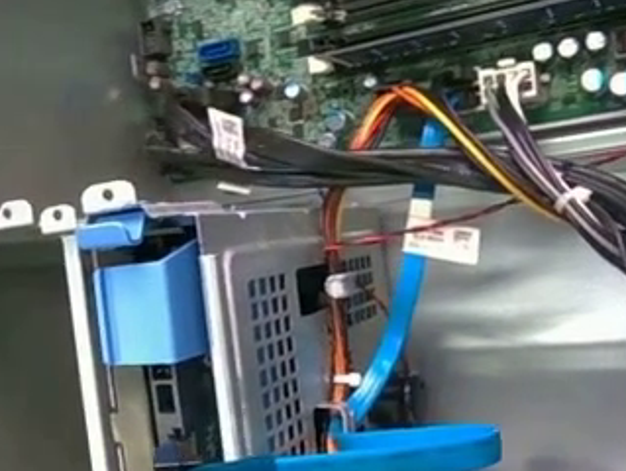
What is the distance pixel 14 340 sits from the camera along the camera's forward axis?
251 millimetres

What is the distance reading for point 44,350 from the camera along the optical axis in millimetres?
269

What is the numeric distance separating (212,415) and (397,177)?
4.07 inches

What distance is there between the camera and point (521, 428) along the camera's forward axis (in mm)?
319

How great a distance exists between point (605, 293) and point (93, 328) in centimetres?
19.6

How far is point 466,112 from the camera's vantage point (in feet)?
0.939

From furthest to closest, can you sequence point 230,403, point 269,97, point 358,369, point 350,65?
1. point 269,97
2. point 350,65
3. point 358,369
4. point 230,403

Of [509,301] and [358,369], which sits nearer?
[358,369]

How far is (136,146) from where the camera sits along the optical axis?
33.6cm

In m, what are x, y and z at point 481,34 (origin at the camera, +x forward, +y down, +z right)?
(0.284, -0.072, 0.060)

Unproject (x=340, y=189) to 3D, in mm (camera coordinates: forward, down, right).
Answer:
(272, -16, 9)

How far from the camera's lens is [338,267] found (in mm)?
268

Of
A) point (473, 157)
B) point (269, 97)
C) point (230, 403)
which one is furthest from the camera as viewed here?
point (269, 97)

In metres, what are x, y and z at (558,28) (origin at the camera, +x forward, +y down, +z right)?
(0.280, -0.073, 0.086)

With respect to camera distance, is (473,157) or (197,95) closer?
(473,157)

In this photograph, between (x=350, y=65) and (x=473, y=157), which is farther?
(x=350, y=65)

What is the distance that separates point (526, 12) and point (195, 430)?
0.176 metres

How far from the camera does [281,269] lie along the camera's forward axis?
0.790ft

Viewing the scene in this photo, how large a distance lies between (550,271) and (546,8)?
10.2cm

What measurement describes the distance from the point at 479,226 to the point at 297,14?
11.2cm

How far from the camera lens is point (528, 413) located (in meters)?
0.318

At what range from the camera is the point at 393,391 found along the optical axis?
0.293 metres

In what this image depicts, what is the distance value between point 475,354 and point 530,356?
22mm
